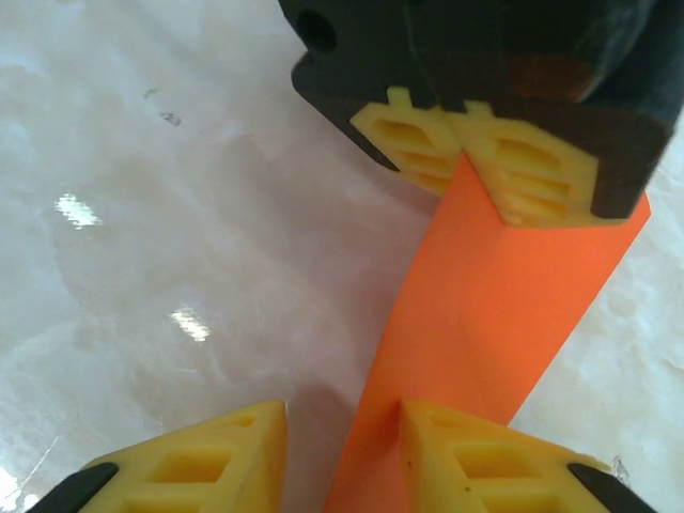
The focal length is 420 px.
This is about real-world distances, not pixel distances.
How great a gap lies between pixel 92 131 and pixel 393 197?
91 mm

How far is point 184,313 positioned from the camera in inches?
4.40

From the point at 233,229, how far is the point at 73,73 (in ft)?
0.21

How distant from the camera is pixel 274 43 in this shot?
0.460 feet

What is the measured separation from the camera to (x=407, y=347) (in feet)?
0.31

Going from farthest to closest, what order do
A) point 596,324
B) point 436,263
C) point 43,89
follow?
1. point 596,324
2. point 43,89
3. point 436,263

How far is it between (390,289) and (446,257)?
38mm

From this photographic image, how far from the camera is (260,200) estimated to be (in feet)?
0.41

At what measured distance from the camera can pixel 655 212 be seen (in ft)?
0.57

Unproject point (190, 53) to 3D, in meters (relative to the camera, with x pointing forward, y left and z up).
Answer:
(0.131, 0.048, 0.065)

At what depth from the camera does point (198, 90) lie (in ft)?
0.42

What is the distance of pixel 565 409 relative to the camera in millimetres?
137

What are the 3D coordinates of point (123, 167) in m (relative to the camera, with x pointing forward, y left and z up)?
(0.117, 0.061, 0.026)

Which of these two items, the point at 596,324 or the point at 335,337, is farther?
the point at 596,324

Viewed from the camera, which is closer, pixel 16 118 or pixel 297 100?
pixel 16 118

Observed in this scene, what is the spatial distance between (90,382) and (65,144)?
0.06 meters

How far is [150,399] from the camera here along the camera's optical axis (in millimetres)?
105
